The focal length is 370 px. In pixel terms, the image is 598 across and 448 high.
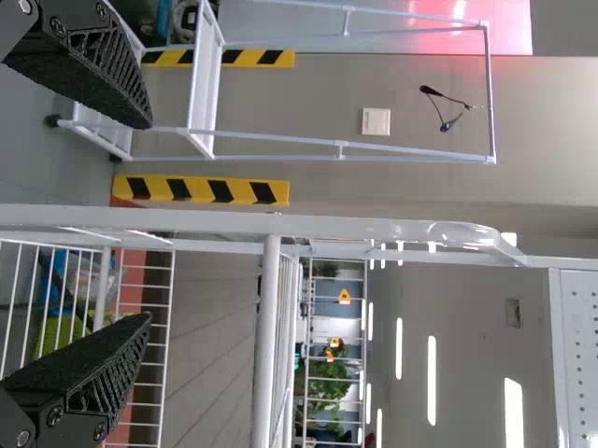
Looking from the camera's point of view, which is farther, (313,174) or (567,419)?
(313,174)

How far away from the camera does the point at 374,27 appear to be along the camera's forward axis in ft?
5.513

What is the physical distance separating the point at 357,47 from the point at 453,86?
469 millimetres

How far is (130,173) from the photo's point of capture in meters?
1.658

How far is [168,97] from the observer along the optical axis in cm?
170.7

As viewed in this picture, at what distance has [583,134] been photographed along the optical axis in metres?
1.513

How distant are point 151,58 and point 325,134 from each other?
89.5cm

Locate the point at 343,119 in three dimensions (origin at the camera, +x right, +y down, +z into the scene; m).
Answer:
(0.198, -0.443, 1.615)

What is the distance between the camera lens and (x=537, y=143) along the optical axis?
152.3 centimetres

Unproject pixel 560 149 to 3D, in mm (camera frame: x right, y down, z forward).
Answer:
(1088, -294, 1510)

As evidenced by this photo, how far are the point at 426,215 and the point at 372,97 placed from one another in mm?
625

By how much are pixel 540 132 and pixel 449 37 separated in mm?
582

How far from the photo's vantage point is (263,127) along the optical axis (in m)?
1.641

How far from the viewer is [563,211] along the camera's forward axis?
1564 mm

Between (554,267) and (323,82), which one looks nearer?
(554,267)

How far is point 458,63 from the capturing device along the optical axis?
1618mm

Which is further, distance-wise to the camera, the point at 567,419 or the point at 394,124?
the point at 394,124

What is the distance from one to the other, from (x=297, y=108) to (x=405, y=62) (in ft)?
1.742

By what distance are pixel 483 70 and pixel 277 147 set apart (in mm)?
970

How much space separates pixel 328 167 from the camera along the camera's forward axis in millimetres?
1582

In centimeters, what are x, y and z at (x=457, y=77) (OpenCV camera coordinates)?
(70.1, -63.3, 160.7)
